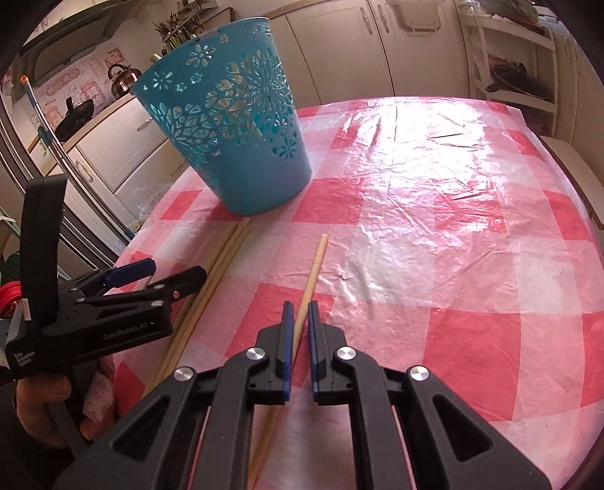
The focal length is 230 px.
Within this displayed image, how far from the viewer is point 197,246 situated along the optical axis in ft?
0.698

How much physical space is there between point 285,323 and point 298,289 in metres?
0.043

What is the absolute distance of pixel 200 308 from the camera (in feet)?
0.530

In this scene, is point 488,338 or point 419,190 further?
point 419,190

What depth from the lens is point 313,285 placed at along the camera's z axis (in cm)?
14.3

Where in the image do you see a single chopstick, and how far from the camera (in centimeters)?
[310, 277], 14.8 centimeters

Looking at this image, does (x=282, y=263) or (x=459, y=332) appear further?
(x=282, y=263)

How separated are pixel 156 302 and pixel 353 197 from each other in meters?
0.161

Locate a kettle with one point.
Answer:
[123,79]

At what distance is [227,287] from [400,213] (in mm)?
138

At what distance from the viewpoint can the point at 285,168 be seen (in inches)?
7.29

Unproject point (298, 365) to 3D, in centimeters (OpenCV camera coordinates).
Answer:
(-0.2, 6.0, 11.4)

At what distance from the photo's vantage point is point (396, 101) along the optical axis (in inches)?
10.85

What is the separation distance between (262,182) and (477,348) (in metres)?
0.188

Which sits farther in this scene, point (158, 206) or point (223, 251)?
point (158, 206)

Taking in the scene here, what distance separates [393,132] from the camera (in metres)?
0.224

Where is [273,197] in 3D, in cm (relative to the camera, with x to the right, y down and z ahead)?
(-2.5, -4.8, 19.9)

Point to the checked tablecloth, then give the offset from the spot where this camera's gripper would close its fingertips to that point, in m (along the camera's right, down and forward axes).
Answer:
[434,264], offset (0.077, -0.029, -0.009)

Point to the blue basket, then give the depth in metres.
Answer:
(234, 124), 0.139 metres

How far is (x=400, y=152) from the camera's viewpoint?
0.197 metres

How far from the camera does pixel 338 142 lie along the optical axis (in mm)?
245
